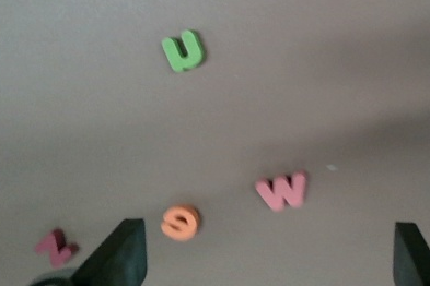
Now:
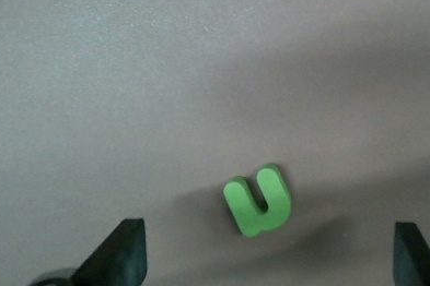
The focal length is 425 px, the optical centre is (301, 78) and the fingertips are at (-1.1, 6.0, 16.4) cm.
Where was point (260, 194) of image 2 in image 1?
[183, 46]
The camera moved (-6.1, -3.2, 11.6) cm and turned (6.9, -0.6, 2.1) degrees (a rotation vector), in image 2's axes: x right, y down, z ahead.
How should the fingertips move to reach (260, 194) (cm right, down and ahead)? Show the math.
Same point in image 1: (183, 46)
Lens distortion: small
Without the rotation = (183, 46) rotated by (-6.9, 0.6, -2.1) degrees = (188, 102)
Parallax in y = 102 - 194 = -92 px
Pixels from centre = 102 - 78 = 24 px
Depth = (focal length * move down - pixels from centre * move ahead) / parallax = (425 * (-3.2) - 24 * 11.6) / (-92) = (-1360 - 278.4) / (-92) = -1638.4 / (-92) = 17.8 cm
Right of the camera = (x - centre x) * depth / focal length = (260 - 301) * 17.8 / 425 = -1.7 cm
Down from the camera = (y - centre y) * depth / focal length = (194 - 78) * 17.8 / 425 = 4.9 cm
Offset = (right, down, depth) - fingertips = (-1.7, 4.9, 17.8) - (-1.1, 6.0, 16.4) = (-0.6, -1.1, 1.4) cm
Between the fingers? no
